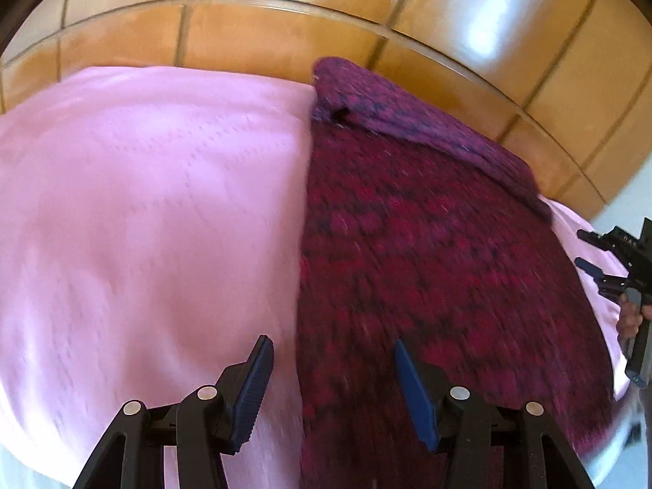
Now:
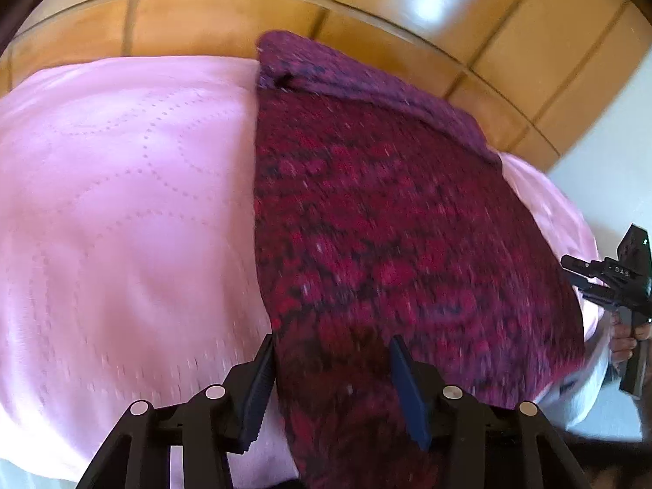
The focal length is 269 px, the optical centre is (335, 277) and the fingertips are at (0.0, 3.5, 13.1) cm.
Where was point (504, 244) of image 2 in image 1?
[550, 313]
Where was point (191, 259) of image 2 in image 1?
[225, 315]
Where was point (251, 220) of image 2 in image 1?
[295, 283]
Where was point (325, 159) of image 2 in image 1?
[380, 214]
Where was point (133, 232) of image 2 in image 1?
[166, 273]
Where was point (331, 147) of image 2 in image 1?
[387, 200]
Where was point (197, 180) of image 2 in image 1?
[240, 222]
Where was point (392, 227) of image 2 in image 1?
[444, 300]
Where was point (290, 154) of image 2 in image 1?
[343, 206]
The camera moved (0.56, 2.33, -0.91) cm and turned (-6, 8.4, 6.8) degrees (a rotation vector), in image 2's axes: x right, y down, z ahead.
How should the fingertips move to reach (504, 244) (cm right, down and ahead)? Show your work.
In image 1: (550, 313)
Lens distortion: too large to triangulate
Estimated depth ≈ 23.8 cm
Right of the camera ≈ 17.5 cm
Down from the camera ≈ -3.4 cm
From the fingertips = (right, down, depth) − fingertips = (17.5, -3.4, 23.8) − (0.0, 3.5, 13.1) = (17.5, -6.9, 10.7) cm
Is that point where the fingertips would close? no
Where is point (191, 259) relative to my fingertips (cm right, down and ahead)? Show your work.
In image 1: (225, 315)
Lens distortion: too large to triangulate
Estimated depth ≈ 12.5 cm
Right of the camera ≈ -7.5 cm
Down from the camera ≈ -0.9 cm
From the fingertips = (right, down, depth) − fingertips = (-7.5, -0.9, 12.5) − (0.0, 3.5, 13.1) = (-7.5, -4.4, -0.6) cm
Is that point where the fingertips would close? no
